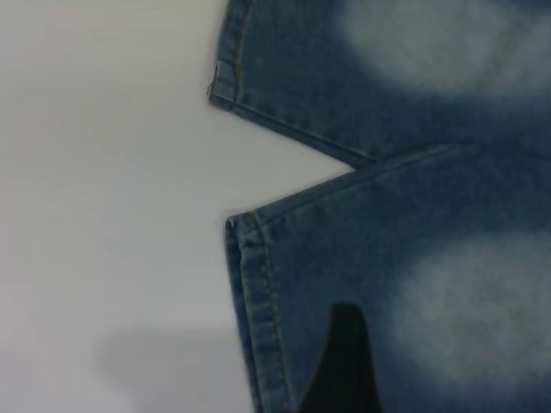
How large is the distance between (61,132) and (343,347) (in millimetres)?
253

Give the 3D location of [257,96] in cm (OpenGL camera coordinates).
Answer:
(-1.0, 6.2, -32.1)

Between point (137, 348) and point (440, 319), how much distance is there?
6.32 inches

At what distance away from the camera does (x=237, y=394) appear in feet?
0.944

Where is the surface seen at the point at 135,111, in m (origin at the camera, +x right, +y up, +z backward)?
(-0.078, 0.053, -0.319)

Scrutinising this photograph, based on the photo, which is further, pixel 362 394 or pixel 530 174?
pixel 530 174

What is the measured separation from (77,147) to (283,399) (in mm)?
173

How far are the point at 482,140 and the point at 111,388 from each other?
0.243 meters

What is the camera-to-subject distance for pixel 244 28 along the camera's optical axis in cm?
32.9

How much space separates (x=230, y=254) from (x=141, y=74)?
115 mm

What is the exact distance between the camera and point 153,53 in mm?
329

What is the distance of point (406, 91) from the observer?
1.091 ft

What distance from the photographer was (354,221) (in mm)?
312

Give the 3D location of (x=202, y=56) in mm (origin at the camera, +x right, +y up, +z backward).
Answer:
(-42, 86, -331)

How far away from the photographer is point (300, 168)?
0.319m

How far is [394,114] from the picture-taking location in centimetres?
32.8

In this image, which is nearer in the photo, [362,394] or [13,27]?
[362,394]

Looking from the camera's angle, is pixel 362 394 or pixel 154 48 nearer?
pixel 362 394

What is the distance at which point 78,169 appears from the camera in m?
0.308

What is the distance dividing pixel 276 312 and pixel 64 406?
4.40 inches

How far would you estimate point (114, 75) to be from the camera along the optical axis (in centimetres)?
32.3
